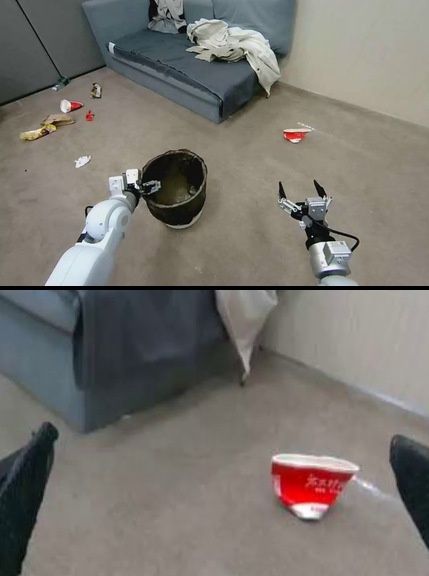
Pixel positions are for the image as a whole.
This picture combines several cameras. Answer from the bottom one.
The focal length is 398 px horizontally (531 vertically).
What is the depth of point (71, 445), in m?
0.83
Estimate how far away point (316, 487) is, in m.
0.72
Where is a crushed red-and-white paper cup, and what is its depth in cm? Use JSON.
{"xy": [313, 483], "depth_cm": 71.8}
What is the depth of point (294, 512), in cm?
74.0
